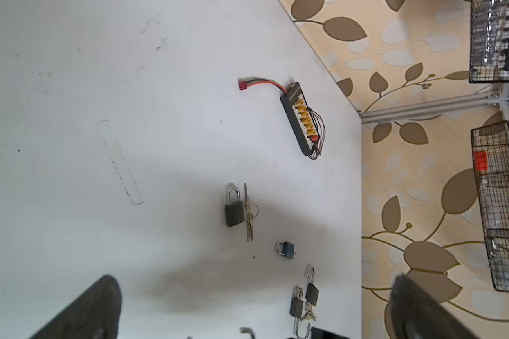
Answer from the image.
How far to the side of the end effector does the dark padlock at (x=234, y=208) lie? Answer in a sentence. Answer: My estimate is 28 mm to the left.
Report the distance the dark padlock at (x=234, y=208) lies ahead of the fingertips along the gripper's heading. Answer in a sentence. Answer: The dark padlock at (x=234, y=208) is 248 mm ahead.
